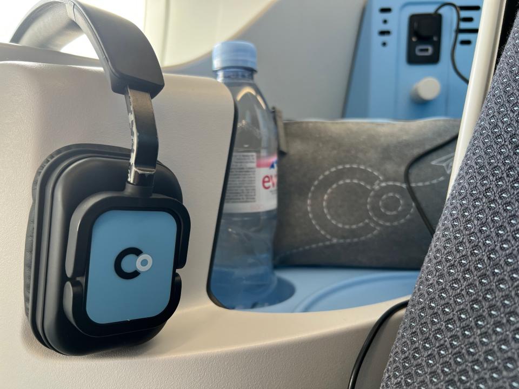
From the camera, how far is the spot at [392, 197]?
Answer:
45.8 centimetres.
From the camera, how far is the headphone ear cup located at [31, 214]?
Answer:
26.6 centimetres.
From the camera, how far is the blue bottle cap?
Answer:
38.7 centimetres.
From the camera, how far is the black cable located at [410, 187]?
Answer:
45.4 centimetres.
From the camera, how far is the spot at [473, 312]?
Answer:
24.3 centimetres.
From the camera, how far is the grey felt amenity pouch?
Answer:
45.9 centimetres.
What's the distance to the spot at [387, 22] from the camera position?
Answer:
58.2 centimetres.
